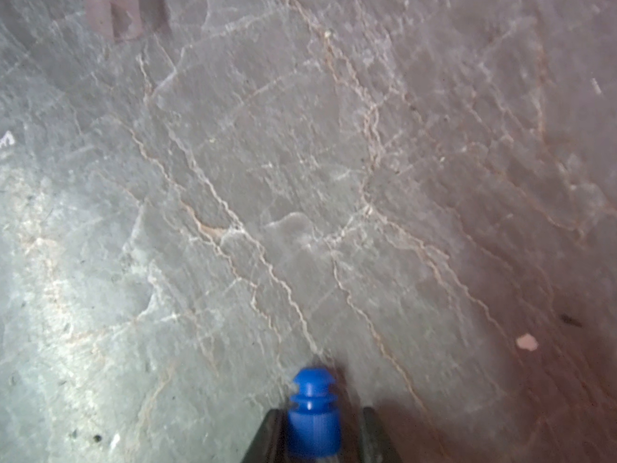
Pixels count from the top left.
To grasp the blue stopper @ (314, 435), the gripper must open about 1.5 cm.
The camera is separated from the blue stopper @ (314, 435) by 9.2 cm.
